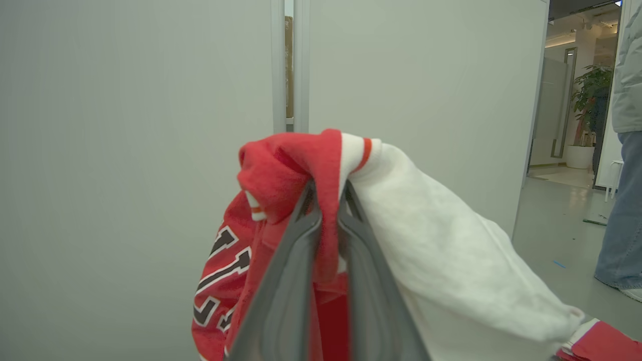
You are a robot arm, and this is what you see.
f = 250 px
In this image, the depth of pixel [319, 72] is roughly 612 millimeters.
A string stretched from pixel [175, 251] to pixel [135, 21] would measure 486 millimeters.
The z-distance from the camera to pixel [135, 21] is 461 millimeters.
